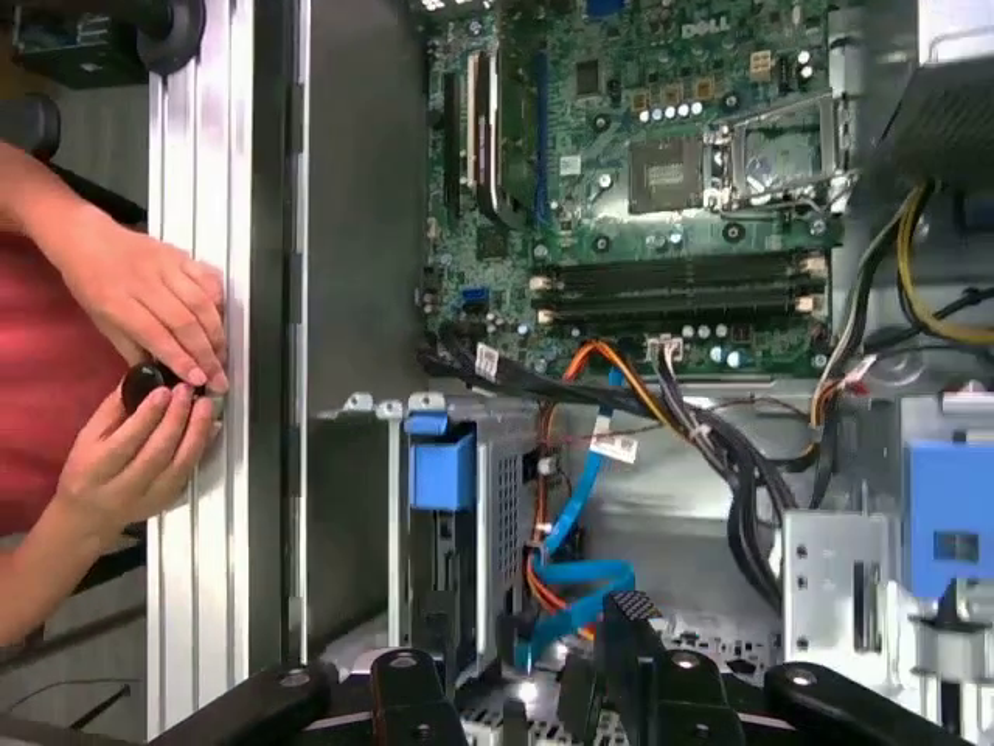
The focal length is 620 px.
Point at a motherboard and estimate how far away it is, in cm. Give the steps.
Pixel: (640, 177)
Opposite edges: (429, 189), (847, 189)
Apparent size = 847 - 429 = 418 px
True size ≈ 25.2 cm
Distance = focal length · true size / apparent size = 620 · 25.2 / 418 = 37.4 cm
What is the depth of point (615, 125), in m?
0.375
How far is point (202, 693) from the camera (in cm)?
51.7
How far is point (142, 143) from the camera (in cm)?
170.6
